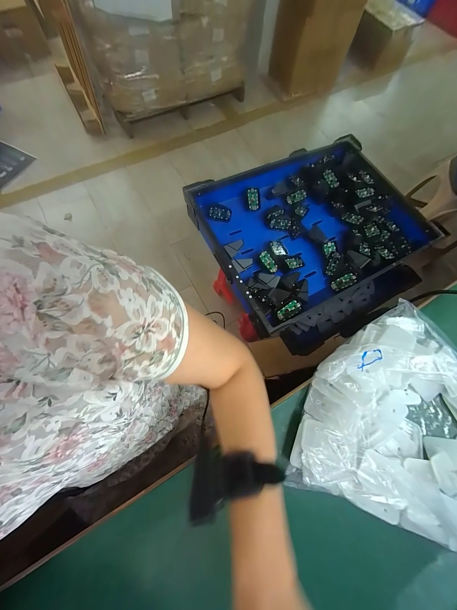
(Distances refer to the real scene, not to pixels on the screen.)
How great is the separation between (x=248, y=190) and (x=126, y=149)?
1.222 metres

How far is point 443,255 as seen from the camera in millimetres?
1033

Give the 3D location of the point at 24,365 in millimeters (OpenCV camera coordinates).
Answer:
(-98, 29, 97)

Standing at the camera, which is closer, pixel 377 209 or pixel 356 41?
pixel 377 209

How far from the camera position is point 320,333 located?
23.97 inches

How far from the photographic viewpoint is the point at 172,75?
115.3 centimetres

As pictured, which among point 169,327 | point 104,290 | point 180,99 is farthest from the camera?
point 180,99

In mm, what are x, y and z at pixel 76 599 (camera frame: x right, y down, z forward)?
(-192, 371, 255)

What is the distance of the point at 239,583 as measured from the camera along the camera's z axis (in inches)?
6.38

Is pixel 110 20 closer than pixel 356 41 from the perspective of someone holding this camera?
Yes

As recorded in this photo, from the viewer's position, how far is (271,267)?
1.846ft

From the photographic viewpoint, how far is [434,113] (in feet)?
3.809

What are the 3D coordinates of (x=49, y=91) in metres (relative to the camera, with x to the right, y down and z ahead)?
(-1.065, -1.271, 1.202)

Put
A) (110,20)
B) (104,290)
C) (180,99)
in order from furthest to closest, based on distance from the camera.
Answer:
1. (180,99)
2. (110,20)
3. (104,290)

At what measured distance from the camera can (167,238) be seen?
3.900ft

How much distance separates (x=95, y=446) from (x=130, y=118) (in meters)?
1.734

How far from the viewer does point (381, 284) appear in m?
0.643

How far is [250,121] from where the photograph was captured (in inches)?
56.22

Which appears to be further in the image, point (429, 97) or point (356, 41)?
point (356, 41)

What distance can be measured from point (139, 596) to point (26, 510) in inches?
8.30

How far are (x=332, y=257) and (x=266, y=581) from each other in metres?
0.599

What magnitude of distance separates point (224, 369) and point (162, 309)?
0.365 feet

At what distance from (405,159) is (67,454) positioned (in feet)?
6.889
